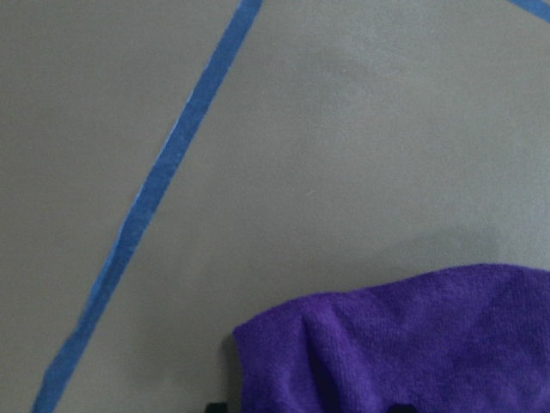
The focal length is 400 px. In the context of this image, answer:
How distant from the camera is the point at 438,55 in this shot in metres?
0.201

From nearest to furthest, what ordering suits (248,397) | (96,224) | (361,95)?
1. (248,397)
2. (96,224)
3. (361,95)

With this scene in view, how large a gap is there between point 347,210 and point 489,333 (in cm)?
7.4

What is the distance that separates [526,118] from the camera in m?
0.204

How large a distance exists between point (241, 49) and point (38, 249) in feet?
0.406

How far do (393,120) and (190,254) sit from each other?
0.114 m

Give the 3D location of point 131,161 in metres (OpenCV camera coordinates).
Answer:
(-0.062, -0.019, 0.172)

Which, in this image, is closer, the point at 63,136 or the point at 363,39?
the point at 63,136

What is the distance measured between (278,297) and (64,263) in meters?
0.090

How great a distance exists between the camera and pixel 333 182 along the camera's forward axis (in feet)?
0.605

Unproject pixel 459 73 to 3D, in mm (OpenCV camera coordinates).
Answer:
(93, -67, 202)

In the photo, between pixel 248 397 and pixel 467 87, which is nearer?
pixel 248 397

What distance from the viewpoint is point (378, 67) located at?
19.5cm

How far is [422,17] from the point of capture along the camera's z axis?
0.203 metres

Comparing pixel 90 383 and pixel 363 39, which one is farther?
pixel 363 39

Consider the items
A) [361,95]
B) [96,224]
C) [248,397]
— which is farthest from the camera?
[361,95]

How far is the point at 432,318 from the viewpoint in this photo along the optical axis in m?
0.147

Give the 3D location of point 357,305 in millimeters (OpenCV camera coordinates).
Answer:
(30, 37, 149)

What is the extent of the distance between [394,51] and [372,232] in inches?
3.61

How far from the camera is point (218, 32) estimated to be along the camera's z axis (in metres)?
0.185

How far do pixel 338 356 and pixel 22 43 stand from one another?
0.601ft

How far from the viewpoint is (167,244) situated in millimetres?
170

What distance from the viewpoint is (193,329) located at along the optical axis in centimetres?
16.7
